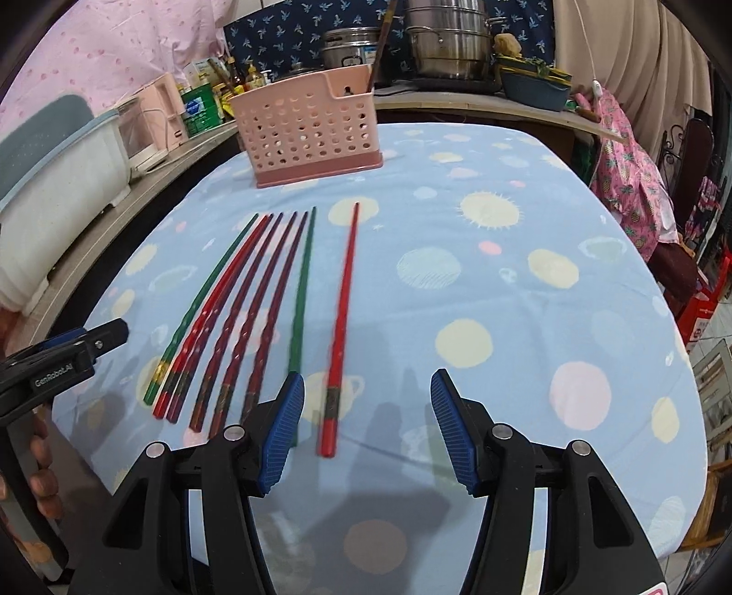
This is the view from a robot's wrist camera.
The surface at (569, 240) and the pink perforated holder @ (311, 128) differ in depth, and the closer of them is the surface at (569, 240).
In camera coordinates, the surface at (307, 528) has a depth of 10.8 cm.
A straight line from the surface at (569, 240) to the pink perforated holder @ (311, 128) would be 31.9 cm long.
The direct distance between the surface at (447, 365) and the surface at (235, 382) works out to 13.5 cm.
Relative to the camera, the surface at (517, 285) sits at a depth of 18.8 cm.
